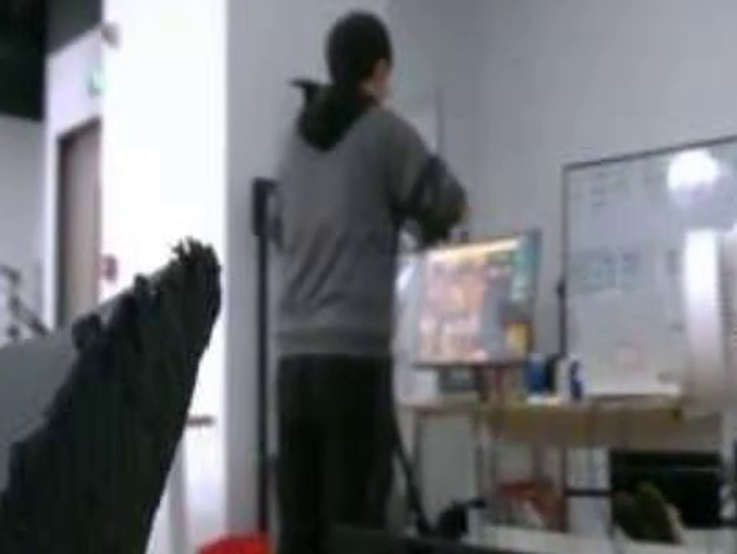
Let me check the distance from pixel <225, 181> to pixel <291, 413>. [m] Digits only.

1.61

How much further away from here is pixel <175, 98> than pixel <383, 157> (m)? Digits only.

1.77

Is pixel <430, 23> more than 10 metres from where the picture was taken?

no

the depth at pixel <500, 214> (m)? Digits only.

5.28

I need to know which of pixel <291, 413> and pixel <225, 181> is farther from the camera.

pixel <225, 181>

